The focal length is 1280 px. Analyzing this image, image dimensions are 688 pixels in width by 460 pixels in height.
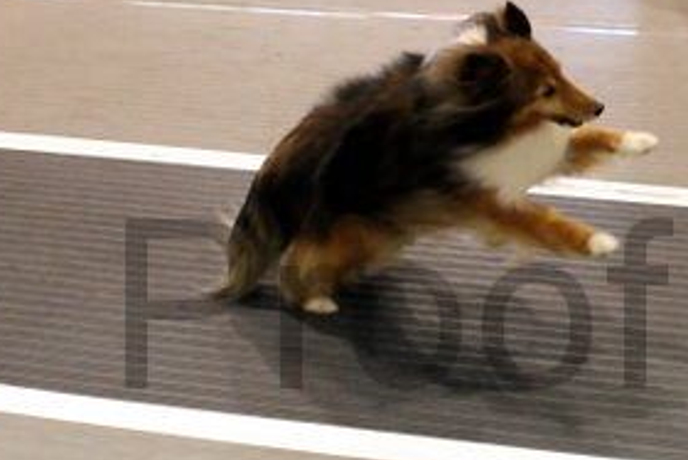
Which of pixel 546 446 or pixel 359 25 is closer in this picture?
pixel 546 446

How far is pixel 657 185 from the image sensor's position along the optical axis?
2798 millimetres

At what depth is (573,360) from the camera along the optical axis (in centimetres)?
231

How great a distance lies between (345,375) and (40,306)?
0.65m

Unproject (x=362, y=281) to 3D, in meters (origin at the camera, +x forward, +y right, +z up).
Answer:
(2.53, 0.04, -0.10)

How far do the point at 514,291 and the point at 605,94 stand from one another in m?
0.91

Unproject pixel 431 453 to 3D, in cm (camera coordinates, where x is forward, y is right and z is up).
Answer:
(214, 14, -37)

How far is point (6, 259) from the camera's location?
2.70m

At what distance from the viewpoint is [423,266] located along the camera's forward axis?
2571 mm

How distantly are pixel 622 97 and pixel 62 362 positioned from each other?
61.2 inches

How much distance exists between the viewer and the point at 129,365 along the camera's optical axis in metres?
2.39

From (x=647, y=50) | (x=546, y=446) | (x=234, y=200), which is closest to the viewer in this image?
(x=546, y=446)

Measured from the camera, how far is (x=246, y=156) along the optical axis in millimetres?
3024

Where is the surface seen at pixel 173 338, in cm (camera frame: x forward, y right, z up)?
(244, -32, -20)

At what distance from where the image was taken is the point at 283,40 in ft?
11.8

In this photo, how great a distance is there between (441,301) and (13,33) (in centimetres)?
187

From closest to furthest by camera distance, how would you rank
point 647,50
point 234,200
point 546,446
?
1. point 546,446
2. point 234,200
3. point 647,50

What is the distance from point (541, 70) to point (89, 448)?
3.26 ft

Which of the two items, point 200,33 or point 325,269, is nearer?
point 325,269

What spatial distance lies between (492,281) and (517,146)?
1.46ft

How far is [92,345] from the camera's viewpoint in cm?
244

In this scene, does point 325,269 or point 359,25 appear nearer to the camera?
point 325,269

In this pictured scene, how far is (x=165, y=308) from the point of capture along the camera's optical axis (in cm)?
252
